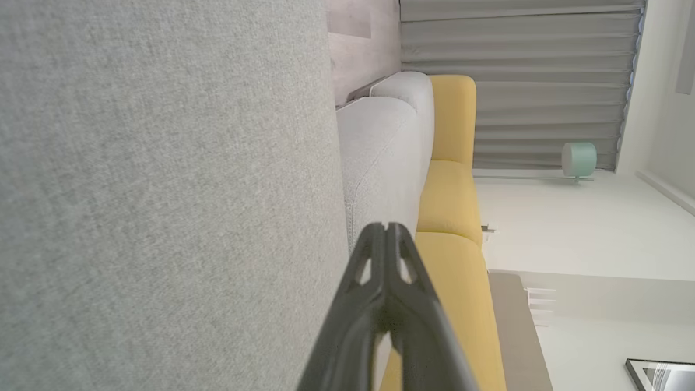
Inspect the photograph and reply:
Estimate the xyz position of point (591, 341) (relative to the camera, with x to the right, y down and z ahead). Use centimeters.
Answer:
(121.3, 73.0, 176.3)

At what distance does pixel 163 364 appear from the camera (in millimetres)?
150

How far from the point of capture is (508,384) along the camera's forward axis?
4.177 ft

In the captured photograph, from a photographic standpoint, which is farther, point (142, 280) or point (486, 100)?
point (486, 100)

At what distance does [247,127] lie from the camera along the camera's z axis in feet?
0.661

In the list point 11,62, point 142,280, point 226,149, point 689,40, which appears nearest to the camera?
point 11,62

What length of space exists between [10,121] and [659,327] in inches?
98.83

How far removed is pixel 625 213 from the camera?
249.8 cm

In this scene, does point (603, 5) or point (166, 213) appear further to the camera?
point (603, 5)

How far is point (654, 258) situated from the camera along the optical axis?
1935 mm

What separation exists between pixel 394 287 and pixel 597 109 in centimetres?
392.2

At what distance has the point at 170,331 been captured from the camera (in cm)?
15.2

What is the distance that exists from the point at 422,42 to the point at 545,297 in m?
2.431

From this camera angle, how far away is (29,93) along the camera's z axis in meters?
0.104

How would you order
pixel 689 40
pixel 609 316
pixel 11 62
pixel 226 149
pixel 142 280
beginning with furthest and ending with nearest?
pixel 689 40 > pixel 609 316 > pixel 226 149 > pixel 142 280 > pixel 11 62

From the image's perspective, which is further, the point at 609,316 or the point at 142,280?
the point at 609,316

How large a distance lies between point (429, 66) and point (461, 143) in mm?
1047

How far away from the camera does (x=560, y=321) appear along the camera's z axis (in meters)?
1.919

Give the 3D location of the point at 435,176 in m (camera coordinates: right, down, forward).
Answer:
(0.572, -0.125, 2.443)

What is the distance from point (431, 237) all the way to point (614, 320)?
1.161 m

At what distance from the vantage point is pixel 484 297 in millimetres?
1324

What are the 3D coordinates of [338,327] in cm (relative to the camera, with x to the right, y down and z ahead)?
(-0.2, 2.4, 7.0)

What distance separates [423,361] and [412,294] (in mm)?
15
